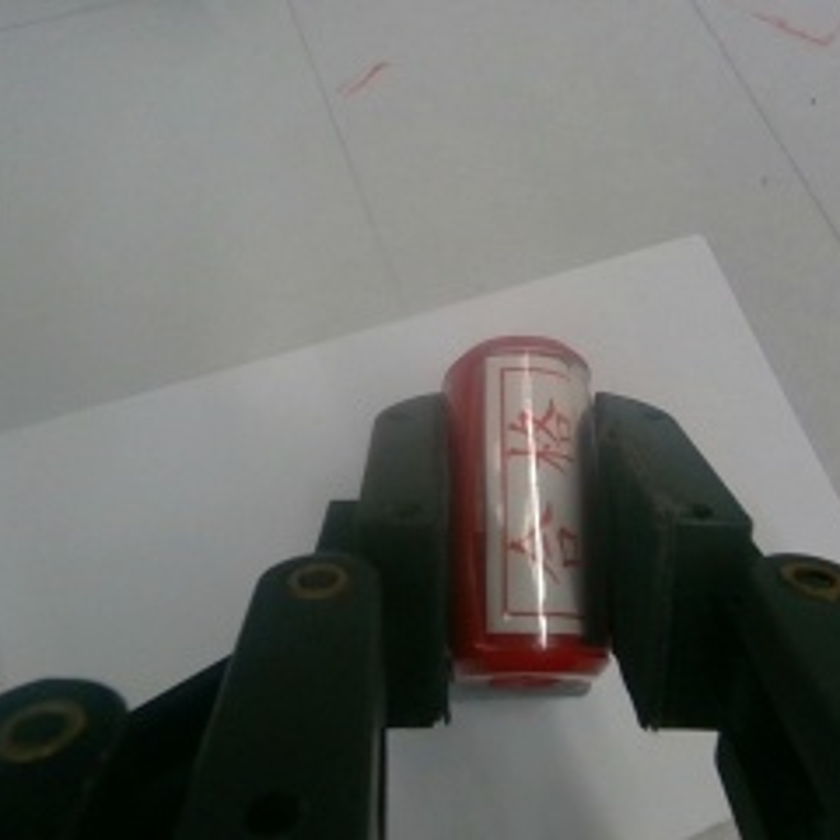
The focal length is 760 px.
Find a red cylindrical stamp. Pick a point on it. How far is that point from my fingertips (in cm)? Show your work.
Where the fingertips would meet: pixel (510, 463), depth ≈ 11.2 cm
Red cylindrical stamp: pixel (526, 645), depth ≈ 8.5 cm
Forward = object depth - fingertip depth = 8.5 - 11.2 = -2.7 cm
Right of the fingertips ≈ 0.0 cm
Down from the fingertips ≈ 1.9 cm
Straight-line distance = √(forward² + right² + down²) = √((-2.7)² + 0.0² + 1.9²) = 3.3 cm
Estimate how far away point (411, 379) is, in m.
0.15
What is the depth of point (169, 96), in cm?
16.8
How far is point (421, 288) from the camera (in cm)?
15.4
